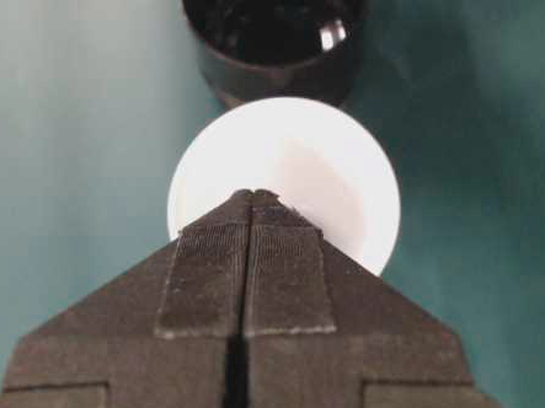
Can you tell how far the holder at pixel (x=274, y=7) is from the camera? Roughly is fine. Around 14 inches.
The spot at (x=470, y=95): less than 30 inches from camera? Yep.
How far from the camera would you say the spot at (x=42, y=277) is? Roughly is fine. Around 14 inches.
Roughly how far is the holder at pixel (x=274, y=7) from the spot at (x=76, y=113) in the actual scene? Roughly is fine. Around 4 inches.
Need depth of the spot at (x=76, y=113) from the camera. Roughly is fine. Around 15 inches.
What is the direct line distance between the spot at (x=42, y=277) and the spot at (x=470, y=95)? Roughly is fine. Around 8 inches.
